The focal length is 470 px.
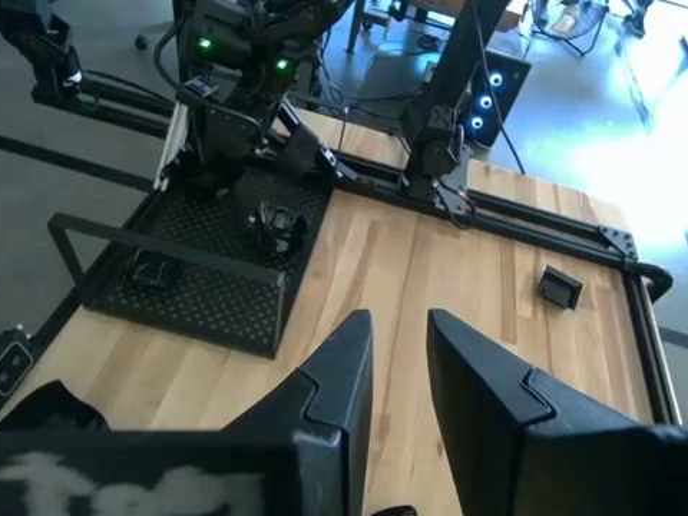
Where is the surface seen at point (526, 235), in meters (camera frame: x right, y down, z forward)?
(0.300, -0.037, 0.750)

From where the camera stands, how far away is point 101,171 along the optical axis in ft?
6.010

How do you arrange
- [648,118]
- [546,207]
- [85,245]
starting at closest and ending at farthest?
[85,245], [546,207], [648,118]

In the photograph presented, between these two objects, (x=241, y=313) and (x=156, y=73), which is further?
(x=156, y=73)

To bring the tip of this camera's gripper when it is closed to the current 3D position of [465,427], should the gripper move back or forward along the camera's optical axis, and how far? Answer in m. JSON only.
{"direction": "back", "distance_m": 0.025}

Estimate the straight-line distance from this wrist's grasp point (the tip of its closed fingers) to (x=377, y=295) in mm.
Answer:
535

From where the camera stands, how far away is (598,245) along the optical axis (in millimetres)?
761

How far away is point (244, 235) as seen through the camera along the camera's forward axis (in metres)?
0.669

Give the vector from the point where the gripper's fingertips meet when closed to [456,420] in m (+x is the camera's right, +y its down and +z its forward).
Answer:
(0.006, 0.013, -0.021)

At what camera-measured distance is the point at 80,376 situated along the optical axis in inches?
20.09

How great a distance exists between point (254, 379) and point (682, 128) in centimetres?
356.5

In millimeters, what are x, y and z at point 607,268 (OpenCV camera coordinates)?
(435, 18, 748)

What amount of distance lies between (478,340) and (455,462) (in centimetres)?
2.4

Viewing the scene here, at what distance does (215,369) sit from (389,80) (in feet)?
7.804

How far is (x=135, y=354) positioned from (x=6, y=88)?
2130mm

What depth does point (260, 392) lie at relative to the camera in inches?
20.86

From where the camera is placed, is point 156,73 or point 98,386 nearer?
point 98,386

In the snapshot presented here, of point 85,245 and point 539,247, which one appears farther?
point 539,247

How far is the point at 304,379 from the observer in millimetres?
73

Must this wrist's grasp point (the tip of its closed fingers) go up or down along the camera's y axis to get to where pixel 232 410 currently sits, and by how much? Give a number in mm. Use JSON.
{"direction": "down", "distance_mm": 147}

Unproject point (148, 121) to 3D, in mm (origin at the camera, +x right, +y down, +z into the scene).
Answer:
(-322, -226, 783)

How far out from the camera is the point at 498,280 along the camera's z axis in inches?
27.32

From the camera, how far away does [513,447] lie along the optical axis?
6.4 centimetres

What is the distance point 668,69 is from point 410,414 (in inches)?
169.91

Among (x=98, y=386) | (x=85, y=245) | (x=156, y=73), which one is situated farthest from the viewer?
(x=156, y=73)

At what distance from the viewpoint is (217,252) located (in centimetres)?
64.2

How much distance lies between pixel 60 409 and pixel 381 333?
357mm
